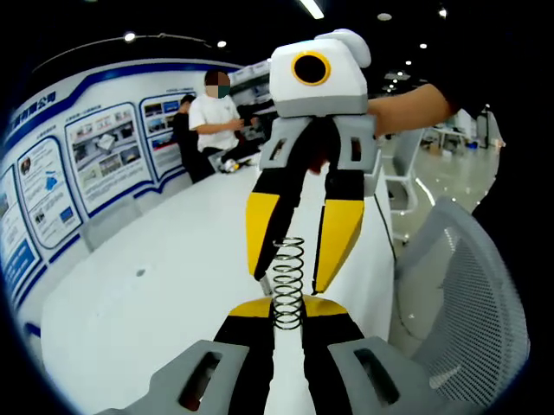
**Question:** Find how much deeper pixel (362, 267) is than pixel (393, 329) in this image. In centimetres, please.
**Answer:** Pixel (362, 267) is farther by 11.4 cm.

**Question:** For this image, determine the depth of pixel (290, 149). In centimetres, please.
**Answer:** About 12.4 cm.

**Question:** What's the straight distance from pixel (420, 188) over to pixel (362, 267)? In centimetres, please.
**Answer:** approx 259.1 cm

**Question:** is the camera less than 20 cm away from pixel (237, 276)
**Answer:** No.

